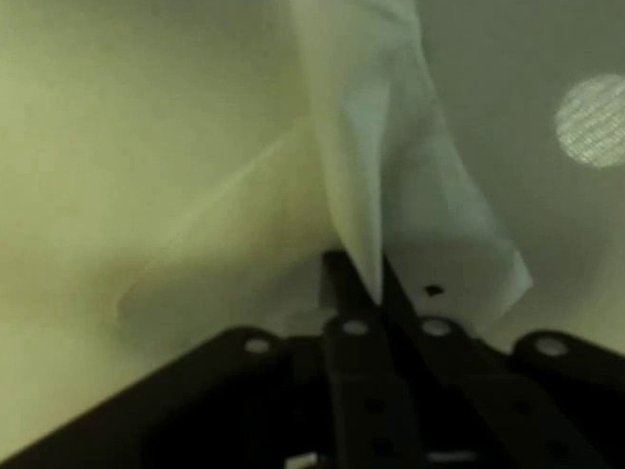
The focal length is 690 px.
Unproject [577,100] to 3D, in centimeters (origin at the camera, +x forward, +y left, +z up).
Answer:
(15.5, -5.5, 2.8)

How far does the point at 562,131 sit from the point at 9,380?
0.137 m

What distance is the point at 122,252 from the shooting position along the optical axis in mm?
148

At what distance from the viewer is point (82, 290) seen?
14.9 cm

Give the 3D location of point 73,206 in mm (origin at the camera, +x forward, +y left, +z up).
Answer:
(139, 50, 6)

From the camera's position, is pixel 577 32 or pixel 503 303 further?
pixel 503 303

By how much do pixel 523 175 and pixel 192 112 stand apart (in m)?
0.076

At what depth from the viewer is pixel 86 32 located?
0.121 m

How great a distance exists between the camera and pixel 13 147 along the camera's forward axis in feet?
0.421

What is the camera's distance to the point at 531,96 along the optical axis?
0.153 m

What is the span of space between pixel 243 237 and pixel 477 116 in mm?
56

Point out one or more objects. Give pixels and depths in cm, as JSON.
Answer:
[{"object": "napkin", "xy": [358, 54], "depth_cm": 13.6}]

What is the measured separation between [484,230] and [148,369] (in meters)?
0.085

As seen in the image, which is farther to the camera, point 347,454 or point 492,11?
point 492,11

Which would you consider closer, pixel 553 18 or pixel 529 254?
pixel 553 18

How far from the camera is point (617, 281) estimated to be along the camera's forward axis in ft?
0.588

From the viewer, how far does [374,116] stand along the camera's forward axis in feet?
0.467

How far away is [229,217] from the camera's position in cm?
15.0
